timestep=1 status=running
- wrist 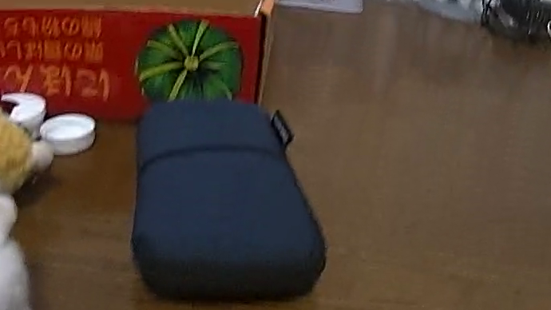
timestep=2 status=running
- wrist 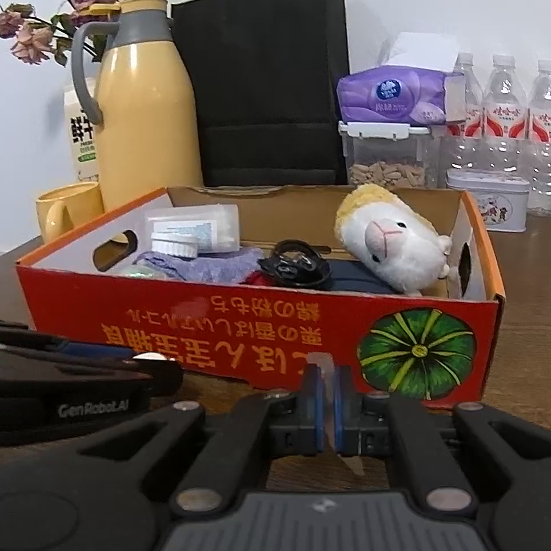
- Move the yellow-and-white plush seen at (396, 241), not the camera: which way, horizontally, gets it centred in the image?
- left
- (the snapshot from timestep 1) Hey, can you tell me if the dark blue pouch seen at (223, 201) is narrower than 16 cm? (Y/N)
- Y
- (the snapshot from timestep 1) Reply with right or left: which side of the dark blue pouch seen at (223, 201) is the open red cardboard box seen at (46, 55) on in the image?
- left
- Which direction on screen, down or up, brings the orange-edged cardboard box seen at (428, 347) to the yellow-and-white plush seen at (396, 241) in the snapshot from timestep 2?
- up
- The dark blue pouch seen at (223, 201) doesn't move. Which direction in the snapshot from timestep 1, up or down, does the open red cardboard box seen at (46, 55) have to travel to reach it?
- down
